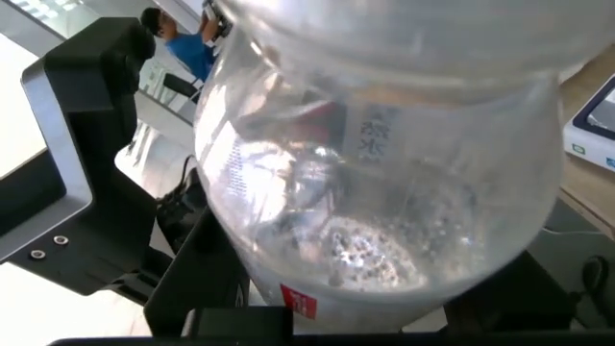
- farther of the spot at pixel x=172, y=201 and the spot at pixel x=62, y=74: The spot at pixel x=172, y=201.
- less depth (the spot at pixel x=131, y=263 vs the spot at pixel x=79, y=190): The spot at pixel x=79, y=190.
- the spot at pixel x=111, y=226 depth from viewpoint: 8 inches.
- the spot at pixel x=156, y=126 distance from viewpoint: 73 inches.
